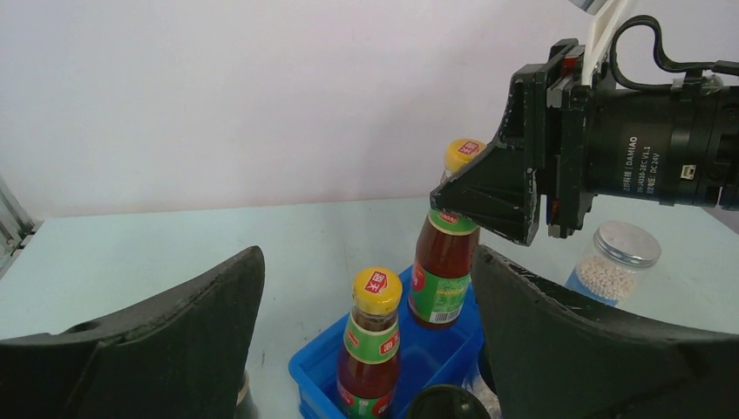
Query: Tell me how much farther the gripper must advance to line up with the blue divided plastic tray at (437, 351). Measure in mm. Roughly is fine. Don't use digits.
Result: sixty-four millimetres
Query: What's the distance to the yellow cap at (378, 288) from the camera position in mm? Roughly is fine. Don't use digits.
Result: two hundred forty-two millimetres
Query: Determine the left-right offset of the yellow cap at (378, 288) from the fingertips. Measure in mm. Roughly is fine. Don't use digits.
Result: right six millimetres
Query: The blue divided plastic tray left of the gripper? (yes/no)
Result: no
